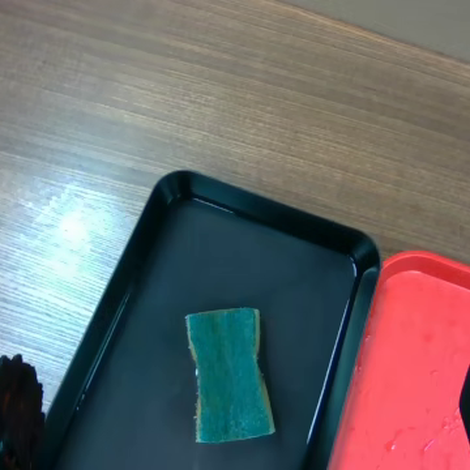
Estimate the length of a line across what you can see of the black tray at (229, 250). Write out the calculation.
Actual span ≈ 19.3 cm
Edge pixels: (95, 314), (348, 382)
Span in pixels = √((348 − 95)² + (382 − 314)²) = 262 px
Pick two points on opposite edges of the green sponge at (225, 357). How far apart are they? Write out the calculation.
Actual span ≈ 8.8 cm
Edge pixels: (220, 311), (235, 438)
Span in pixels = √((235 − 220)² + (438 − 311)²) = 128 px
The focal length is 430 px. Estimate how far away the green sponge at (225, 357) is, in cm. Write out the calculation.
Depth = focal length × actual span ÷ span in pixels = 430 × 8.8 ÷ 128 = 29.6 cm
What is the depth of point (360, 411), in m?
0.326
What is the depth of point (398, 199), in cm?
38.8
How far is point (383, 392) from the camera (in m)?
0.332
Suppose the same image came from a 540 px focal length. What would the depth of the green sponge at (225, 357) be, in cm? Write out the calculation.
Depth = focal length × actual span ÷ span in pixels = 540 × 8.8 ÷ 128 = 37.1 cm
